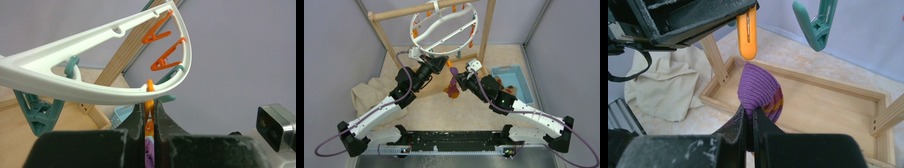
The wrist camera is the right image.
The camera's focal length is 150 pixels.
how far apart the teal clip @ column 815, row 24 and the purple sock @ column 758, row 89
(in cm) From the teal clip @ column 815, row 24 to the purple sock @ column 758, row 89 it is 7.1 centimetres.
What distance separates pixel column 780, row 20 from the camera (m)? The depth of pixel column 780, row 20 is 0.760 metres.
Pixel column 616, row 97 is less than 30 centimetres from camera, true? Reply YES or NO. NO
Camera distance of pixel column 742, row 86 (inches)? The camera sees pixel column 742, row 86 at a depth of 5.3 inches.
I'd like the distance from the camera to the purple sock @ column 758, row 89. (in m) Along the camera's viewing axis, the purple sock @ column 758, row 89 is 0.133 metres out.
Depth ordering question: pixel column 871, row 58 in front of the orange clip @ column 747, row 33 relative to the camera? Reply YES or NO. NO
